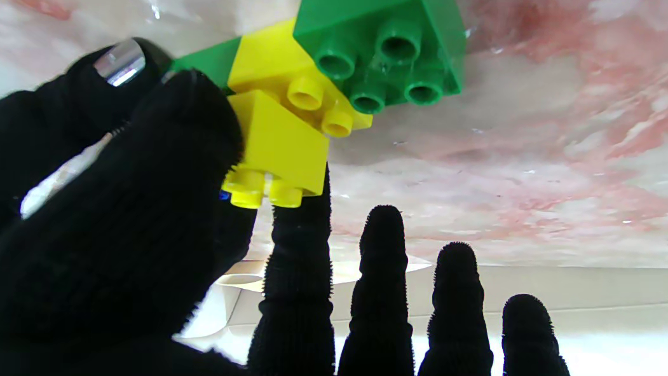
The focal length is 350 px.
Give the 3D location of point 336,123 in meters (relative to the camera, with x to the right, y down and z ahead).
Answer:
(0.001, -0.019, 0.105)

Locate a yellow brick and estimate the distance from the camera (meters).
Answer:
(276, 145), 0.100 meters

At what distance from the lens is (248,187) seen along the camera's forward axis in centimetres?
10.1

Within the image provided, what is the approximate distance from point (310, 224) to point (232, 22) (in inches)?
2.71

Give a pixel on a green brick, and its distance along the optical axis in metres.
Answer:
(387, 29), 0.075 metres

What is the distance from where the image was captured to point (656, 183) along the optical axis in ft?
0.524

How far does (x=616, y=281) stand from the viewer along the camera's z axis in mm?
300

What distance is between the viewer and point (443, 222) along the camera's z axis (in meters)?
0.270

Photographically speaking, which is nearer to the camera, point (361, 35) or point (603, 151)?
point (361, 35)

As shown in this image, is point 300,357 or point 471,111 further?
point 471,111

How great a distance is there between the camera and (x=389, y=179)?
0.205 meters

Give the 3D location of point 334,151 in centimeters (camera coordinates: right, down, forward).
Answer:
(0.1, -1.9, 18.2)

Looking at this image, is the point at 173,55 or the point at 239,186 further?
the point at 173,55

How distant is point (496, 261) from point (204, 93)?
0.373m

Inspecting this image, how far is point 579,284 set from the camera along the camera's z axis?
0.319m

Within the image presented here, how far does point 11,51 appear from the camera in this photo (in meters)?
0.141

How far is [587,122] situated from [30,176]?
186mm

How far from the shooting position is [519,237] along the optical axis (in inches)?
10.98

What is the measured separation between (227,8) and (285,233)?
0.073m
